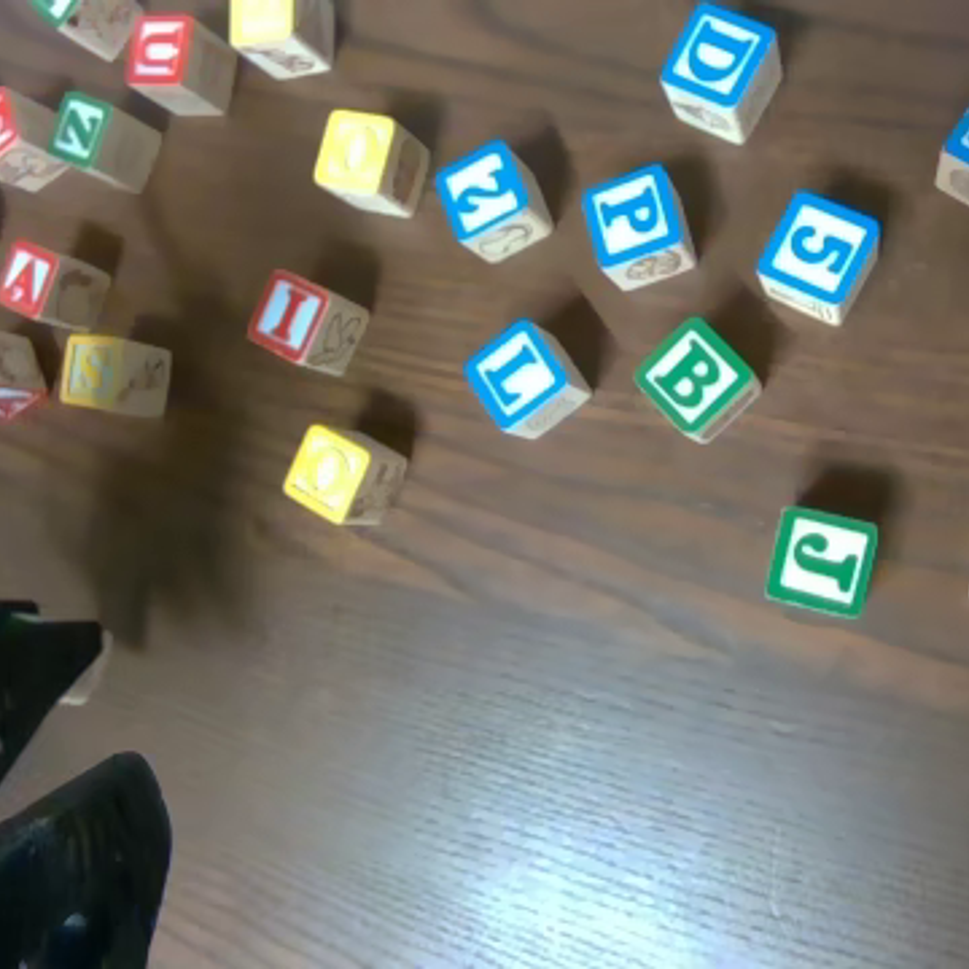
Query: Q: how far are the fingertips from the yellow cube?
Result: 25.2 cm.
